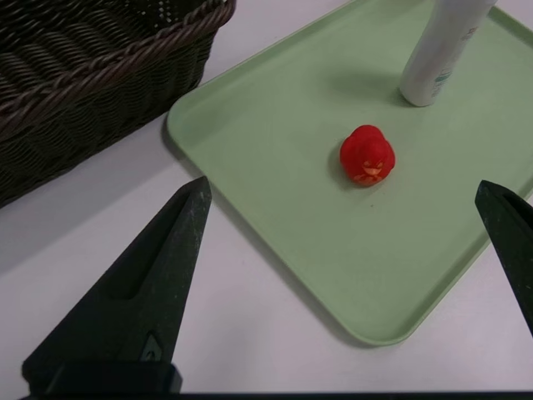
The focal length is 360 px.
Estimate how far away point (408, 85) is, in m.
0.334
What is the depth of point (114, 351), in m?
0.063
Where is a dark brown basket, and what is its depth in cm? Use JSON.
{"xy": [40, 95], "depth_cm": 20.3}
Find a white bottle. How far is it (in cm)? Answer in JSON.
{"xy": [457, 15], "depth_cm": 26.3}
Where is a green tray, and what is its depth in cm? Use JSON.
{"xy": [378, 245], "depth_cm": 28.6}
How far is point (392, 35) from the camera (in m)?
0.389
